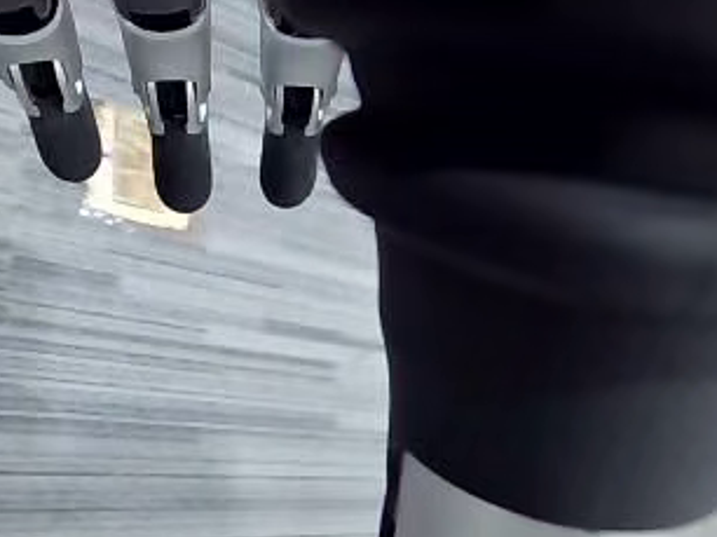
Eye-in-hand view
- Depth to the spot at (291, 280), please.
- about 73.1 centimeters
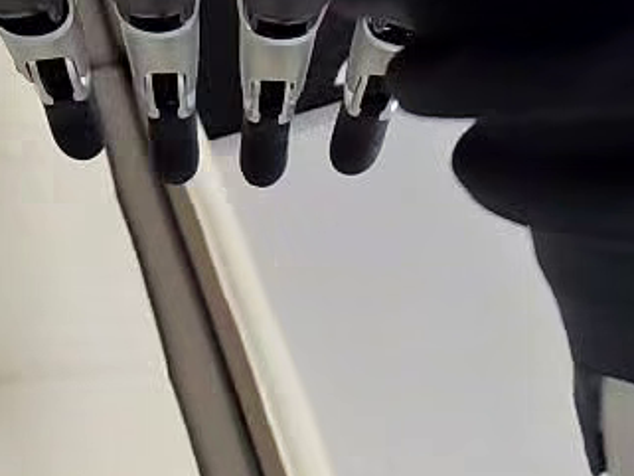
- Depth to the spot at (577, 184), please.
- about 6.2 centimeters
